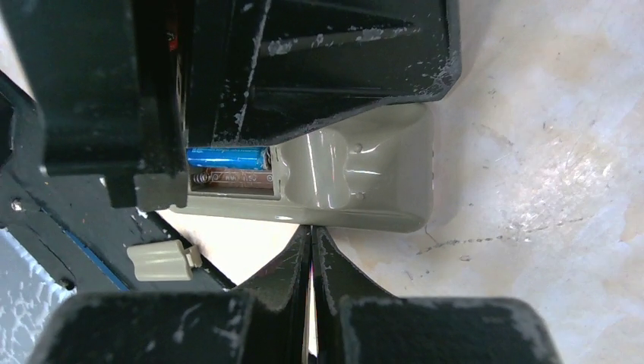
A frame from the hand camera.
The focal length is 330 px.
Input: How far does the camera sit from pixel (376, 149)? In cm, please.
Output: 11.1 cm.
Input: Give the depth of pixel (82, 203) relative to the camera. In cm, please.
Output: 22.1 cm.
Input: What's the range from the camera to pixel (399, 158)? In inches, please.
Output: 4.3 in.
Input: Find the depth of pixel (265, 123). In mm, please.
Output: 72 mm.
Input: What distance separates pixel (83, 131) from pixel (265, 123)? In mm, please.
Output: 37 mm.
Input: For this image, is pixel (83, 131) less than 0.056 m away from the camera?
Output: Yes.
